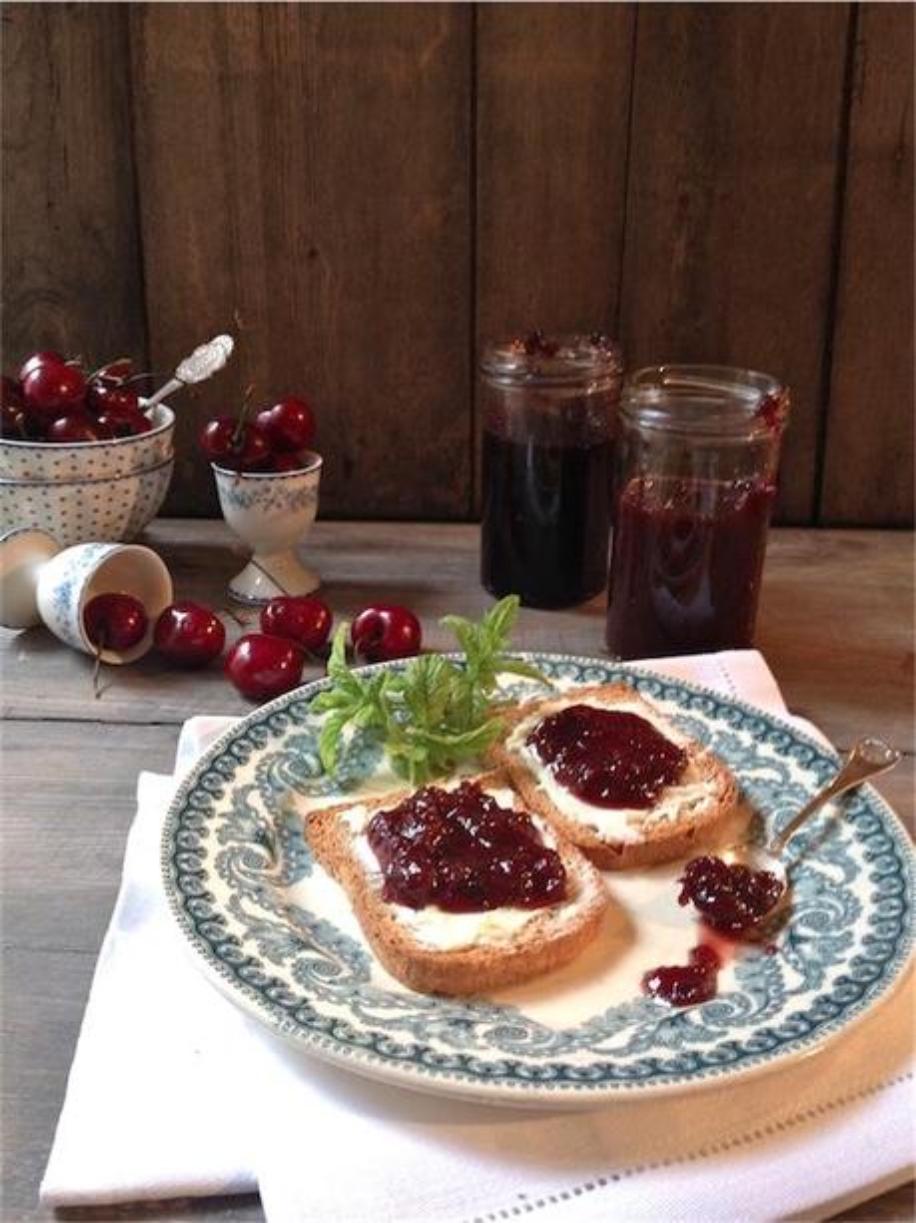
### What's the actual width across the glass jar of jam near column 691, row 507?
6.3 cm

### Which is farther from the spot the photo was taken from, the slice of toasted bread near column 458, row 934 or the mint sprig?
The mint sprig

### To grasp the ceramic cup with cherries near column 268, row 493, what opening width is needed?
4.3 cm

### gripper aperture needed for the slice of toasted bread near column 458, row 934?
8.5 cm

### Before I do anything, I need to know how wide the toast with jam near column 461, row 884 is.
9.6 cm

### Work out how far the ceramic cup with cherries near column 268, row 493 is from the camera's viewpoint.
86.2 cm

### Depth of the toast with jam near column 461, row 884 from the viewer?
62.6 cm

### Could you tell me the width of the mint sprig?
7.8 cm

